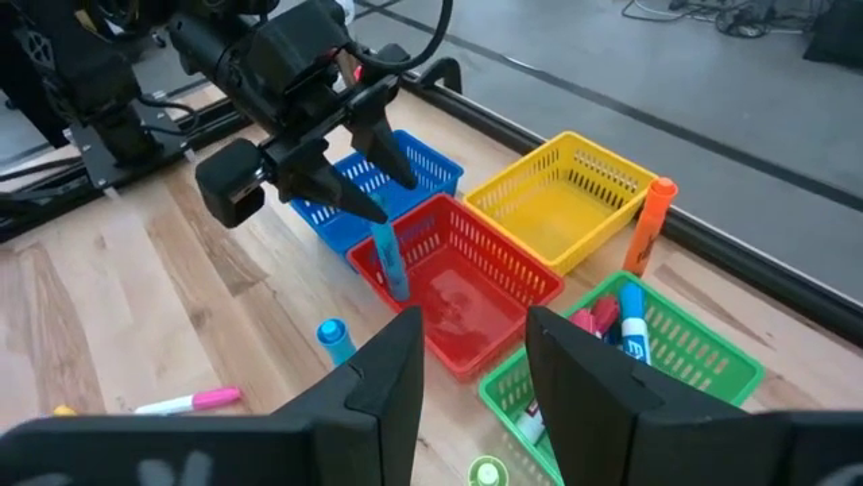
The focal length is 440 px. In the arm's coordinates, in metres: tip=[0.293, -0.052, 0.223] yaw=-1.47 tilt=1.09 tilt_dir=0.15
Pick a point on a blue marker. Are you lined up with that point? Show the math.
Blue marker: at (634, 328)
Where the gripper would land if lowered straight down: (478, 462)
Error right in the picture ≈ 0.116 m
Error up in the picture ≈ 0.102 m
Picture right, in the arm's axes = (cos(yaw), sin(yaw)) = (cos(-1.47), sin(-1.47)) = (0.101, -0.995)
Picture up, in the arm's axes = (-sin(yaw), cos(yaw)) = (0.995, 0.101)
Move = error right × picture right + error up × picture up = 0.116 × (0.101, -0.995) + 0.102 × (0.995, 0.101) = (0.113, -0.105) m
Goal = tip + move = (0.293, -0.052) + (0.113, -0.105) = (0.406, -0.157) m
Length of the move = √(0.113² + (-0.105)²) = 0.154 m
Lined up (within 0.02 m)? 0.154 ≥ 0.02, so no
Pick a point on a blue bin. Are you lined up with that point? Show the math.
Blue bin: at (340, 227)
Where the gripper would land if lowered straight down: (478, 462)
Error right in the picture ≈ -0.134 m
Error up in the picture ≈ 0.274 m
Picture right, in the arm's axes = (cos(yaw), sin(yaw)) = (cos(-1.47), sin(-1.47)) = (0.101, -0.995)
Picture up, in the arm's axes = (-sin(yaw), cos(yaw)) = (0.995, 0.101)
Move = error right × picture right + error up × picture up = -0.134 × (0.101, -0.995) + 0.274 × (0.995, 0.101) = (0.259, 0.161) m
Goal = tip + move = (0.293, -0.052) + (0.259, 0.161) = (0.552, 0.109) m
Length of the move = √(0.259² + 0.161²) = 0.305 m
Lined up (within 0.02 m)? 0.305 ≥ 0.02, so no
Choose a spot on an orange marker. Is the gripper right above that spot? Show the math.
Orange marker: at (664, 188)
Where the gripper would land if lowered straight down: (478, 462)
Error right in the picture ≈ 0.141 m
Error up in the picture ≈ 0.174 m
Picture right, in the arm's axes = (cos(yaw), sin(yaw)) = (cos(-1.47), sin(-1.47)) = (0.101, -0.995)
Picture up, in the arm's axes = (-sin(yaw), cos(yaw)) = (0.995, 0.101)
Move = error right × picture right + error up × picture up = 0.141 × (0.101, -0.995) + 0.174 × (0.995, 0.101) = (0.187, -0.123) m
Goal = tip + move = (0.293, -0.052) + (0.187, -0.123) = (0.480, -0.175) m
Length of the move = √(0.187² + (-0.123)²) = 0.224 m
Lined up (within 0.02 m)? 0.224 ≥ 0.02, so no
